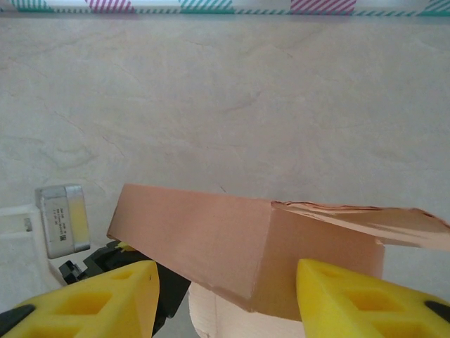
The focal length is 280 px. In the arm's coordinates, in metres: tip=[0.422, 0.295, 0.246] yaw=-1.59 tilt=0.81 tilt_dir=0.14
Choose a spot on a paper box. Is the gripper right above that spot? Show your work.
Paper box: pixel (240, 246)
Where the gripper would land: (228, 273)
Gap right in the picture ≈ 0.004 m
Gap up in the picture ≈ 0.009 m
Picture right, in the arm's axes = (cos(yaw), sin(yaw)) = (cos(-1.59), sin(-1.59)) = (-0.019, -1.000)
Picture up, in the arm's axes = (-sin(yaw), cos(yaw)) = (1.000, -0.019)
Move = gap right × picture right + gap up × picture up = 0.004 × (-0.019, -1.000) + 0.009 × (1.000, -0.019) = (0.009, -0.004) m
Target = tip + move = (0.422, 0.295) + (0.009, -0.004) = (0.431, 0.291) m
Distance to move = √(0.009² + (-0.004)²) = 0.010 m
Lined up (within 0.02 m)? 0.010 < 0.02, so yes
